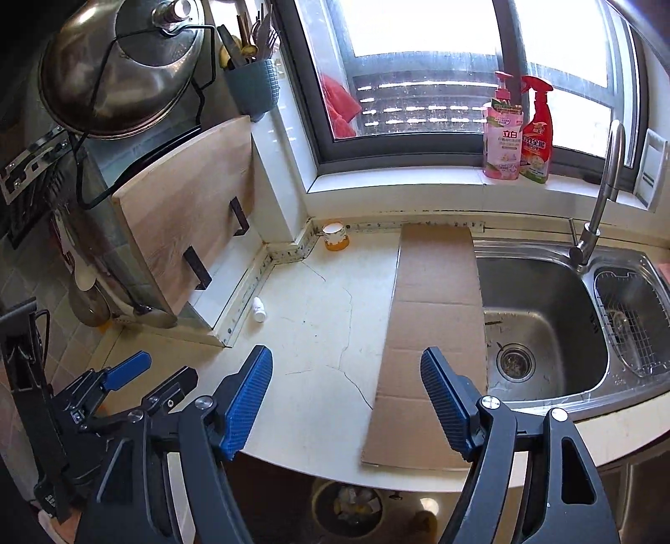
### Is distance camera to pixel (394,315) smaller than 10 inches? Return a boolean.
false

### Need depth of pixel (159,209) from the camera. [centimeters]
Approximately 32.2 centimeters.

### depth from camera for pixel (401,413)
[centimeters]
I'd estimate 36.6 centimeters.

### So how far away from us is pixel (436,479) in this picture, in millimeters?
I'd say 291 millimeters.

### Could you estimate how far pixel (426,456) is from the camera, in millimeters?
Roughly 316 millimeters.

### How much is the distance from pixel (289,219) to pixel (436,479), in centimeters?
That's roughly 63.7 centimeters.

